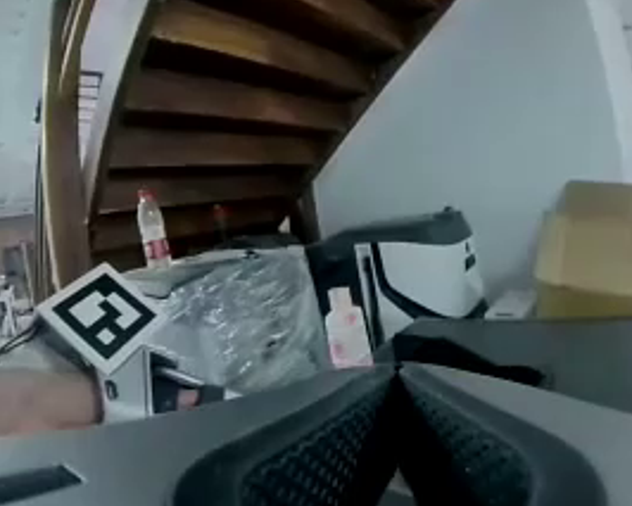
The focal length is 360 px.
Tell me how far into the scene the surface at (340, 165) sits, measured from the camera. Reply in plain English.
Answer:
It's 2.03 m away.
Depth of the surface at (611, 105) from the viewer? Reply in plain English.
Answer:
Close to 1.10 m.
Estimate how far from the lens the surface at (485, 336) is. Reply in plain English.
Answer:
The camera is 0.74 m from the surface at (485, 336).
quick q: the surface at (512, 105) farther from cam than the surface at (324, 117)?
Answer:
no
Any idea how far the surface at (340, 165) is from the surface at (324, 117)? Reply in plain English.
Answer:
Somewhere around 0.34 m.
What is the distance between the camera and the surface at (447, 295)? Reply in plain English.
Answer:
Somewhere near 1.32 m.
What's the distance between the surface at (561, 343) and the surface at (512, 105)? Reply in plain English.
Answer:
Estimated: 1.22 m.
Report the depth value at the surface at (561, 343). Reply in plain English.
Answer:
0.59 m.
